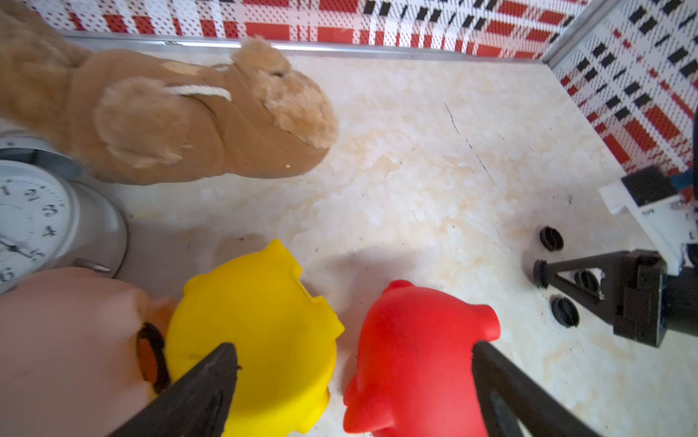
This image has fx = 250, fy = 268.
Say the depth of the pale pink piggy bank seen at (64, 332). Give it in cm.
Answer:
12.1
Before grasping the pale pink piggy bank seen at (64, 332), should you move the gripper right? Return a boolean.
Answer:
False
